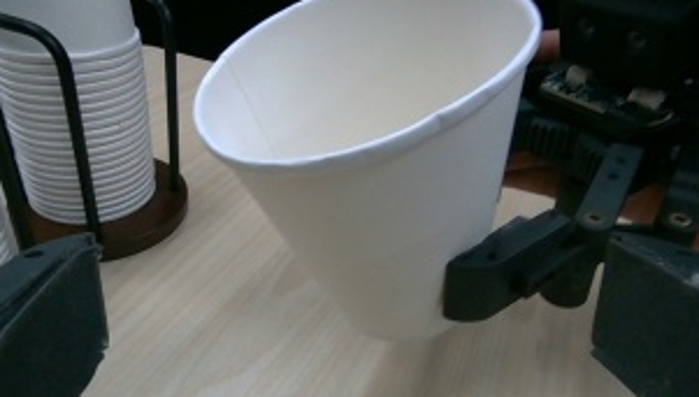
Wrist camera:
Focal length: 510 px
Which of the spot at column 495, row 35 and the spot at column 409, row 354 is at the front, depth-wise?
The spot at column 495, row 35
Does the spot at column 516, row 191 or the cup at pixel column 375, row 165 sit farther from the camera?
The spot at column 516, row 191
